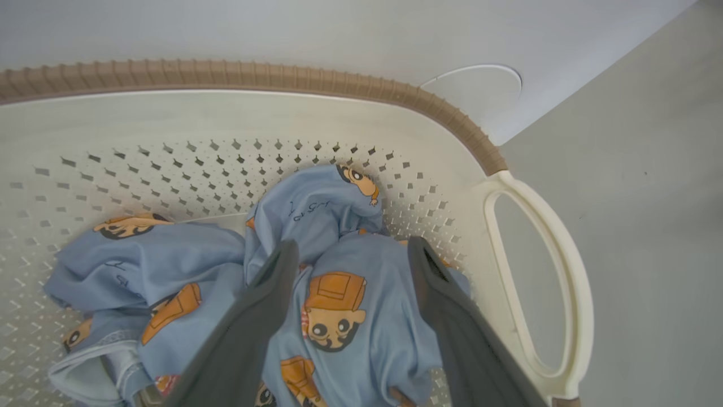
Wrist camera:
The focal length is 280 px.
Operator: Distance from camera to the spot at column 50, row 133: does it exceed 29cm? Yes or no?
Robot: No.
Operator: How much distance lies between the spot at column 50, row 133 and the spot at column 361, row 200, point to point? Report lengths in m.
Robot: 0.164m.
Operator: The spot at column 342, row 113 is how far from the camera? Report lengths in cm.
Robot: 15.7cm.
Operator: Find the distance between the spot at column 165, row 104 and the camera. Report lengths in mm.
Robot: 129mm.
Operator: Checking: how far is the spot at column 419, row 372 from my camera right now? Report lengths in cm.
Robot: 14.8cm.
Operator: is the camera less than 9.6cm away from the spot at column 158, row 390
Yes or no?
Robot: No.
